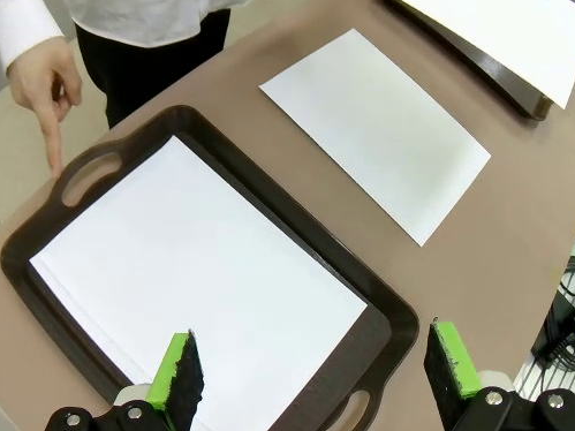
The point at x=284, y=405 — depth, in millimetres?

I'd say 399 mm.

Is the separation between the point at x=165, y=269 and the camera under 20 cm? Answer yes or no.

no

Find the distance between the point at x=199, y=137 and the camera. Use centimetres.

Close to 48.0 cm.

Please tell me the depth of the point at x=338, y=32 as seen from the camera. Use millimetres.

Looks like 608 mm.

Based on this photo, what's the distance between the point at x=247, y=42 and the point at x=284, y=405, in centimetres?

Roughly 47.6 cm in a straight line.

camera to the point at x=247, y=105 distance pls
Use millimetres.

Depth: 521 mm.

